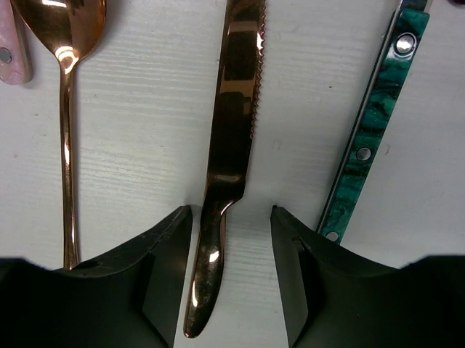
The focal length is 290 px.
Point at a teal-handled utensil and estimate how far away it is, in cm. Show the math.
Position in the image: (370, 138)
Opposite edges: (358, 113), (387, 124)
Apparent size = sqrt((387 - 358)^2 + (124 - 113)^2) = 31 px
Real size ≈ 1.3 cm
Distance from the camera = focal length * real size / apparent size = 290 * 1.3 / 31 = 12.2 cm
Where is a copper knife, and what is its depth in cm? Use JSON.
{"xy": [234, 109], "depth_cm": 13.0}
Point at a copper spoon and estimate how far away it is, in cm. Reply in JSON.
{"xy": [66, 43], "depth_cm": 11.8}
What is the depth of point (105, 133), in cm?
13.7
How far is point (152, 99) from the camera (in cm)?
13.0
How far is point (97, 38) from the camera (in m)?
0.118
